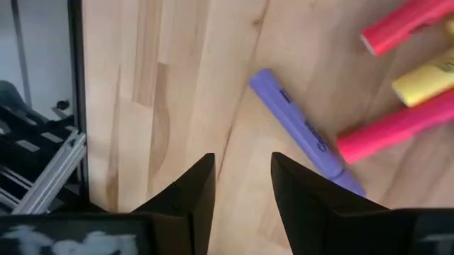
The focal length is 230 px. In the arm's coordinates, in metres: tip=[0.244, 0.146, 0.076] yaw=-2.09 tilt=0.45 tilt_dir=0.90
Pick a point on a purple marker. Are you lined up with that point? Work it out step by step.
Purple marker: pixel (301, 134)
Going straight down, the gripper lands at: (284, 124)
Error right in the image ~ 0.014 m
Error up in the image ~ -0.006 m
Image right, in the arm's axes = (cos(yaw), sin(yaw)) = (cos(-2.09), sin(-2.09)) = (-0.496, -0.868)
Image up, in the arm's axes = (-sin(yaw), cos(yaw)) = (0.868, -0.496)
Move = error right * image right + error up * image up = 0.014 * (-0.496, -0.868) + (-0.006) * (0.868, -0.496) = (-0.012, -0.009) m
Target = tip + move = (0.244, 0.146) + (-0.012, -0.009) = (0.232, 0.137) m
Distance to move = sqrt((-0.012)**2 + (-0.009)**2) = 0.015 m
Lined up (within 0.02 m)? 0.015 < 0.02, so yes
